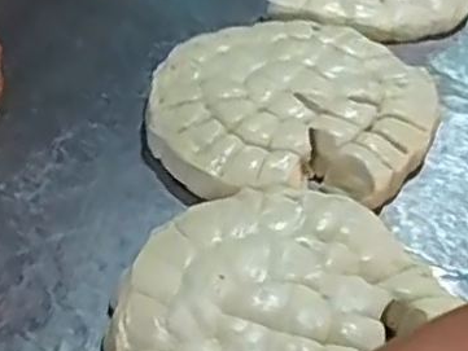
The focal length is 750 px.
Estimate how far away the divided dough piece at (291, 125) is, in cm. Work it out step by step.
Edges: (146, 103), (439, 120)
Actual size ~ 33.9 cm
Apparent size = sqrt((439 - 146)**2 + (120 - 103)**2) = 293 px
Depth = focal length * actual size / apparent size = 750 * 33.9 / 293 = 86.8 cm
